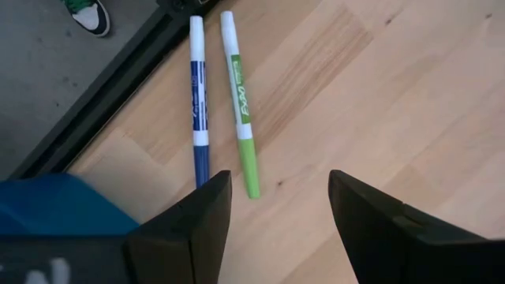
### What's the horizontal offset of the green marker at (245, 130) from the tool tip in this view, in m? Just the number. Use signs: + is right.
-0.017

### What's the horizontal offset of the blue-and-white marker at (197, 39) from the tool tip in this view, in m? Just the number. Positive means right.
-0.050

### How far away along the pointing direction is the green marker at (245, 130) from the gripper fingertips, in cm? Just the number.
8.7

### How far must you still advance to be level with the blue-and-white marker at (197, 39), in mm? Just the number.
97

